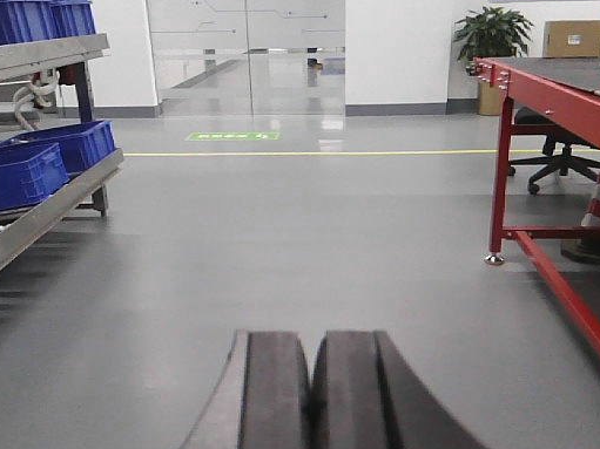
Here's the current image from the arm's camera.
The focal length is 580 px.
[INFO] farther one between the red bench at <593, 116> and the cardboard box at <572, 39>: cardboard box
[INFO] the spot at <87, 104> depth (from camera) (m): 2.8
[INFO] real distance the spot at <593, 362> to the cardboard box at <572, 39> (m): 1.4
[INFO] the spot at <22, 361> depth (from camera) (m): 1.8
[INFO] the spot at <203, 220> or the spot at <424, 292> farther away: spot at <203, 220>
[INFO] which farther the spot at <199, 301> or the spot at <593, 362>: spot at <199, 301>
